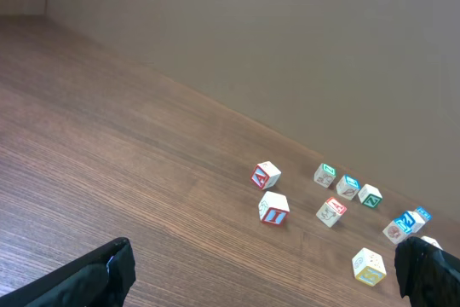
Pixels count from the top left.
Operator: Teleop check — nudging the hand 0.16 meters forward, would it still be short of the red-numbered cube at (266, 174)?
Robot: yep
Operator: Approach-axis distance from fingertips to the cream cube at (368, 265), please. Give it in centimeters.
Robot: 17.8
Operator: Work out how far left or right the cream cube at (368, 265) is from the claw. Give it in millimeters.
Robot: 123 right
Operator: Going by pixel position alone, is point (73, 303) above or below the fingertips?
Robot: below
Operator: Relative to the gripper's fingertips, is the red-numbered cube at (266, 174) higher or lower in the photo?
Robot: higher
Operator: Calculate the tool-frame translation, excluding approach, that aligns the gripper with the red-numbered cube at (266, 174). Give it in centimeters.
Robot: 0.6 left, 13.6 down
